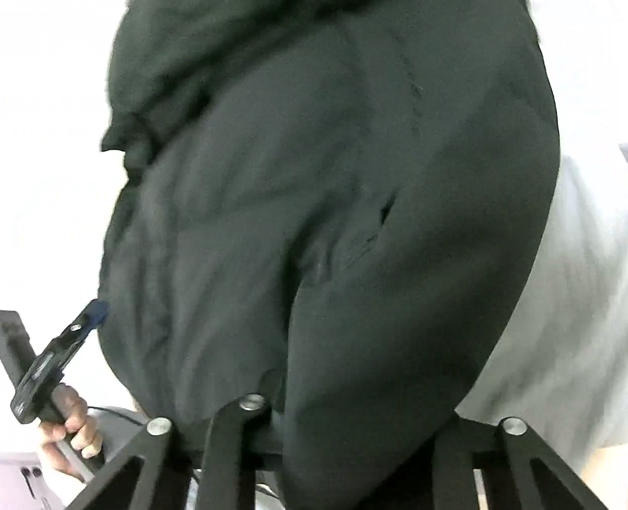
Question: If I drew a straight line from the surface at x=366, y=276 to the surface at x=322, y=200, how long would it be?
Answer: 6.7 cm

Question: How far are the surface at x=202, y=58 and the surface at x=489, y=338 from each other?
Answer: 27.9 cm

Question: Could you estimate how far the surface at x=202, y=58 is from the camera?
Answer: 21.3 cm

